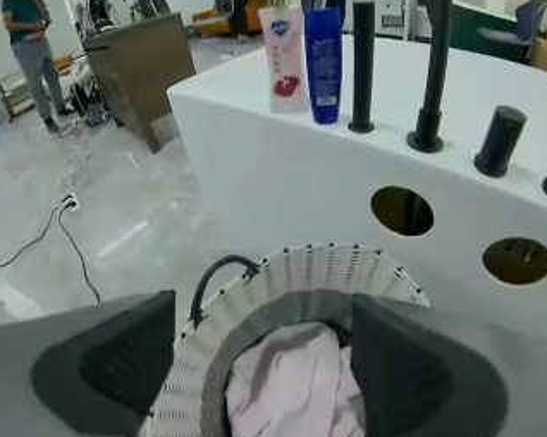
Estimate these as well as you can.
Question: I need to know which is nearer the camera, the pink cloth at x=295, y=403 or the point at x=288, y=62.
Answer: the point at x=288, y=62

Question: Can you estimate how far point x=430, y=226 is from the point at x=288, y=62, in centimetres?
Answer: 36.5 cm

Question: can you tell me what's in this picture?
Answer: a gripper is held over a woven basket with cloth in it, beside a white tub-like fixture with bottles and black fittings on top, and a person stands in the background.

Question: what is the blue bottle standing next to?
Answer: the blue bottle is next to a pale pink bottle with a red fruit picture on it.

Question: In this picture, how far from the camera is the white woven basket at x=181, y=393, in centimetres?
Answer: 40.7 cm

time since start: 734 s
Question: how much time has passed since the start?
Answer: 734 s have passed since the start.

